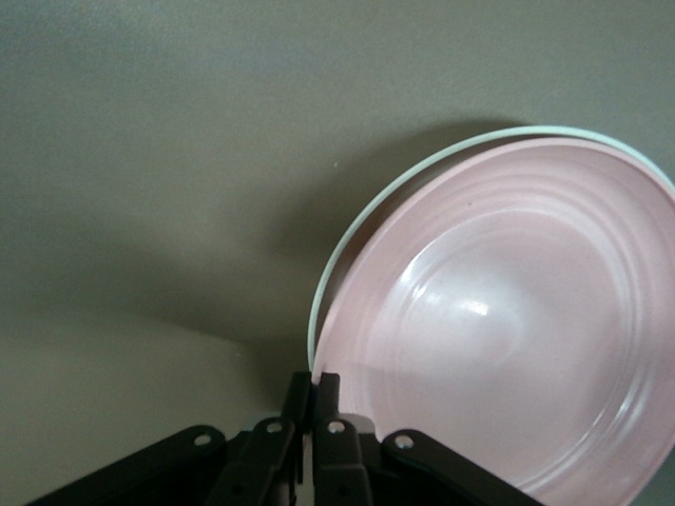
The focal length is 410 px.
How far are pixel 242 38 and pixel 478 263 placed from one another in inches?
5.54

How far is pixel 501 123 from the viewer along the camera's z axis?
18.9 cm

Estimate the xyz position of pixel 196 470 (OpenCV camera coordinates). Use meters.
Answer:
(-0.037, 0.055, 0.105)

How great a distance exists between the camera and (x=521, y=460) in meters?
0.19

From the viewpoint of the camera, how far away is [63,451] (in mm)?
215

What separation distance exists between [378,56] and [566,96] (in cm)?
9.2

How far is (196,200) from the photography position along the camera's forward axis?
0.18 m

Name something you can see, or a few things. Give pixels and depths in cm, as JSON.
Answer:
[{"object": "pink plate", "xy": [496, 315], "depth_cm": 20.1}, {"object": "brown table", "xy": [158, 158], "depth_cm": 17.5}, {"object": "beige plate", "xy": [363, 219], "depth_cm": 19.0}]

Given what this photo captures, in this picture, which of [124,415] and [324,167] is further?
[124,415]

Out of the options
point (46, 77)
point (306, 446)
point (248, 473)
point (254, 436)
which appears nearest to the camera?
point (248, 473)

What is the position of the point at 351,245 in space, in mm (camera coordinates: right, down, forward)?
(5, -6, 191)

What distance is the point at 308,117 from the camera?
0.18 metres

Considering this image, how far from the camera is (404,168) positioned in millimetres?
190

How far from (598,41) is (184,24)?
18.0cm

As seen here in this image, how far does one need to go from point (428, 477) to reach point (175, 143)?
0.513 feet

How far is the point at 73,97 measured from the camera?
0.16 metres

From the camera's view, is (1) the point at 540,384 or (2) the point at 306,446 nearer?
(2) the point at 306,446

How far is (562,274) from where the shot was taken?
0.642 feet
